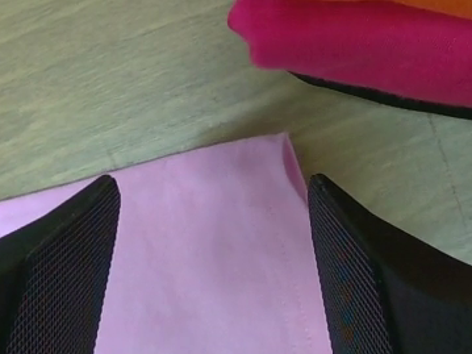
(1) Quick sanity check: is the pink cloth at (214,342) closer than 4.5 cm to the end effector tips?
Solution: nope
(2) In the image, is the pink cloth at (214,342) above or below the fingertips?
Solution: below
